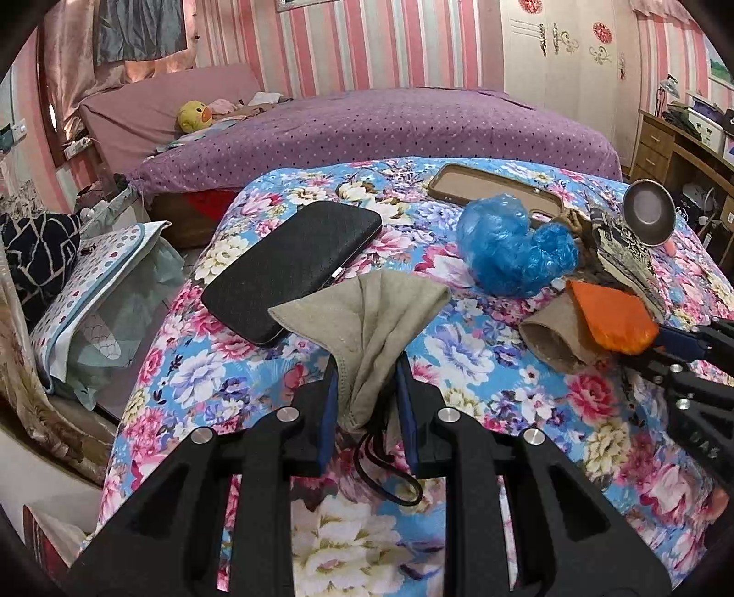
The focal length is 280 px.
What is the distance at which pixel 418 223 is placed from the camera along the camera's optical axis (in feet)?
0.806

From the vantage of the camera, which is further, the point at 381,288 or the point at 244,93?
the point at 244,93

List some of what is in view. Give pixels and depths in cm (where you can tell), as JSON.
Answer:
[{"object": "floral bedspread", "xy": [220, 367], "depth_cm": 15.7}, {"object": "brown cardboard tube", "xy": [555, 337]}, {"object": "black wallet", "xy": [293, 270], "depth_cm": 19.7}, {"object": "beige face mask", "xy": [367, 318], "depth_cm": 12.2}, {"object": "purple bed", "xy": [367, 123], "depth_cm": 78.1}]

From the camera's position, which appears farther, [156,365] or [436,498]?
[156,365]

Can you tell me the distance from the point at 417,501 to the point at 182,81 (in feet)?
7.322

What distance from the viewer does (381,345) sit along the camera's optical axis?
0.371 feet

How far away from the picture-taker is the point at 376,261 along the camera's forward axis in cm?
21.5

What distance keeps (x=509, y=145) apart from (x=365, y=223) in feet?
2.627

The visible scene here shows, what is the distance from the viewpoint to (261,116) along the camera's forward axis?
1335 millimetres

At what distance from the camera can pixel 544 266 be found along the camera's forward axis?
6.02 inches

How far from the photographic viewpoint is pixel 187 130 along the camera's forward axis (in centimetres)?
121.9

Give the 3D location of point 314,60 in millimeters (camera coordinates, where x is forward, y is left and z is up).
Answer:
(1987, 500, 2195)

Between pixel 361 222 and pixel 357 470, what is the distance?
0.186 m

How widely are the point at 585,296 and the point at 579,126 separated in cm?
118.8

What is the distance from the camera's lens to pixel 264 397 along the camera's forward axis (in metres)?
0.142

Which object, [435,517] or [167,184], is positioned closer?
[435,517]

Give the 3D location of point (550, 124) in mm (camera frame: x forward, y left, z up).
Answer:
(732, -664, 609)

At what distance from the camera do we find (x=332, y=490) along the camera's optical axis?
0.343 feet
